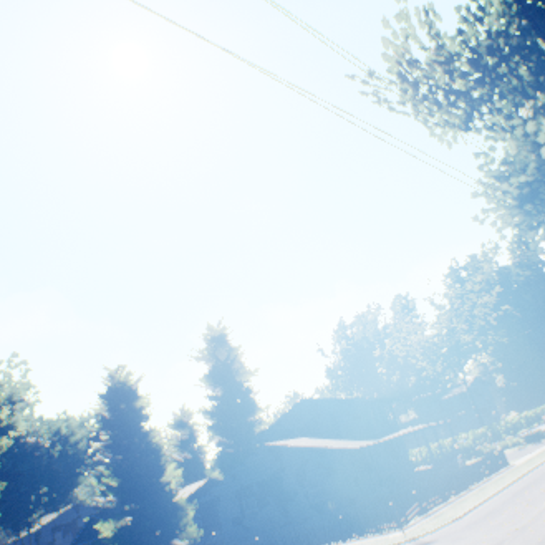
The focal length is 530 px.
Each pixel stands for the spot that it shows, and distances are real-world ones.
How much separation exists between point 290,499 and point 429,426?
41.3 feet

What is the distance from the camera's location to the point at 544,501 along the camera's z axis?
19693mm

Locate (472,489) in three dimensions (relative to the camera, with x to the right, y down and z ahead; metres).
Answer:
(11.73, 12.62, 29.29)

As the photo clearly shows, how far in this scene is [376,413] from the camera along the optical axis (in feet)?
157

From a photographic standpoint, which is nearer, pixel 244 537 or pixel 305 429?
pixel 244 537

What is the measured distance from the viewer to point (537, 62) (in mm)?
10283

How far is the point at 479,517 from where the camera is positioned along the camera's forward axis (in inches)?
824

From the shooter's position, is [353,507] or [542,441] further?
[542,441]

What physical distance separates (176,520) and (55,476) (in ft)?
121

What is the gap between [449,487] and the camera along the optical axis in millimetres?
29220

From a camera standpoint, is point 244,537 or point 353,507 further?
point 244,537

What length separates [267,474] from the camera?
37.4 meters

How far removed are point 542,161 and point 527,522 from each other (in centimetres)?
1231

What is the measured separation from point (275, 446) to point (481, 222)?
23611mm

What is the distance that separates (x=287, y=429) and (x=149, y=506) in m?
14.6

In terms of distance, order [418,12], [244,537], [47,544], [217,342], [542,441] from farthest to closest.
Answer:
[47,544] > [217,342] > [542,441] > [244,537] > [418,12]

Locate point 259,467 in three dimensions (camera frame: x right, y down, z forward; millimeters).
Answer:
(-710, 14063, 37799)

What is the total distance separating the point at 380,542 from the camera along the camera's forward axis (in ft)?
74.6

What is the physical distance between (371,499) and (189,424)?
41.5m

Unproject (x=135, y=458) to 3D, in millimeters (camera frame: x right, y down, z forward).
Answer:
(-9639, 13498, 39132)

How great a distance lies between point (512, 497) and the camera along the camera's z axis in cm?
2289

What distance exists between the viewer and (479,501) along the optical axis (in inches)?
962

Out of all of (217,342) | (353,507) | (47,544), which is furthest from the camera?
(47,544)
